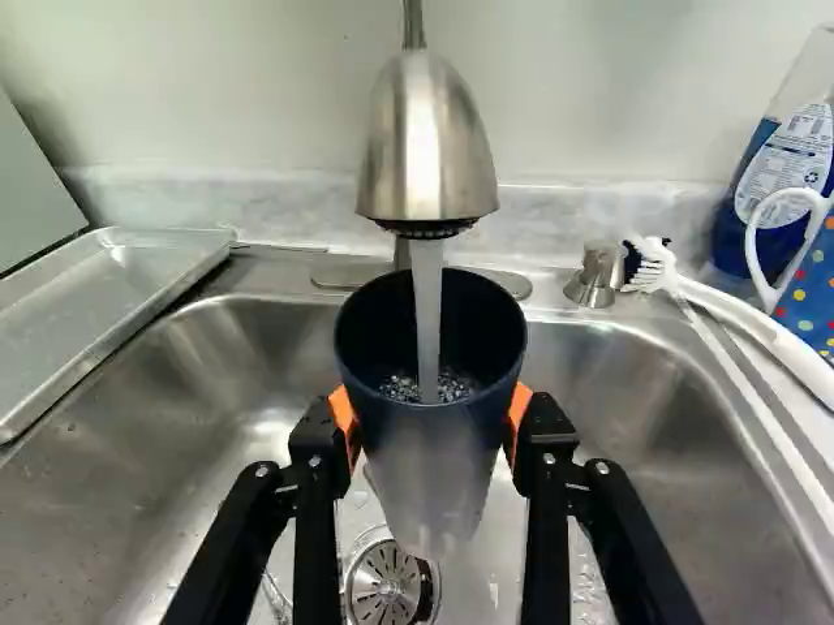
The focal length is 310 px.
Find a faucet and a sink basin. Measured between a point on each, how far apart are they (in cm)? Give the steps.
Faucet: at (592, 287), depth ≈ 32.8 cm
Sink basin: at (114, 487), depth ≈ 27.9 cm
Difference across the image ≈ 50.1 cm
Depth difference = 32.8 - 27.9 = 4.9 cm
Total distance = √(difference across the image² + depth difference²) = √(50.1² + 4.9²) = 50.3 cm
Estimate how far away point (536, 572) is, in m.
0.086
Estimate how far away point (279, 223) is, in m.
0.432
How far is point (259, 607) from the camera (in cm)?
31.4
